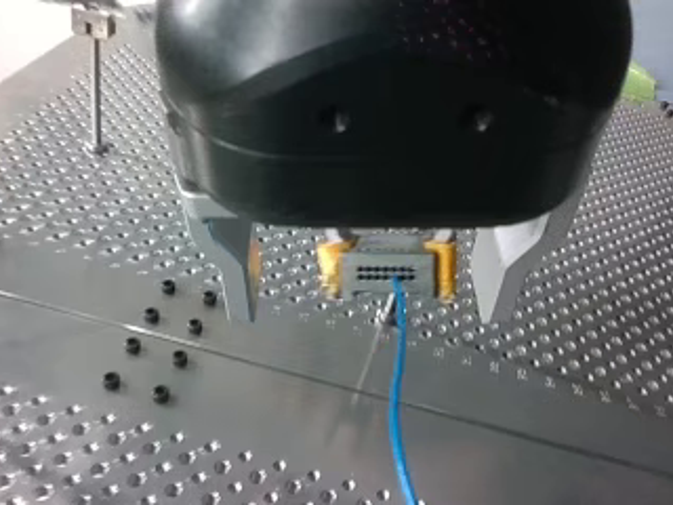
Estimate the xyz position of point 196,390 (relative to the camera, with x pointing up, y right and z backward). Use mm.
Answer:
(-83, -84, -382)

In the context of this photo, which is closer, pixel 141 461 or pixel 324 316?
pixel 141 461

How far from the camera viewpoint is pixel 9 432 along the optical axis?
0.335 meters

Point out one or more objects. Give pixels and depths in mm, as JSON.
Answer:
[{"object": "connector", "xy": [390, 276], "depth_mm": 322}]

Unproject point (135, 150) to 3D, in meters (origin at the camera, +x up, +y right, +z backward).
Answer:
(0.093, -0.184, -0.582)

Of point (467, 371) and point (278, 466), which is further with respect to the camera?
point (467, 371)

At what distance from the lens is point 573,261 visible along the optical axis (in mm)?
586

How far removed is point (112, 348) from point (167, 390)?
0.168 ft

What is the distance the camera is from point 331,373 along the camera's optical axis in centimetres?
41.7

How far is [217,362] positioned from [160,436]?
6.4cm

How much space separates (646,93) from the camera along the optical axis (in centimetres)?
101.7

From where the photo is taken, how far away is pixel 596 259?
59.9cm

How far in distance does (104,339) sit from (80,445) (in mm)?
78

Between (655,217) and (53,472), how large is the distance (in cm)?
62.4

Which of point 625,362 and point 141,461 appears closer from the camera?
point 141,461

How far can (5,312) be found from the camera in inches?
15.70

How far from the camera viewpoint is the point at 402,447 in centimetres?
38.1

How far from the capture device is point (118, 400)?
1.195 feet
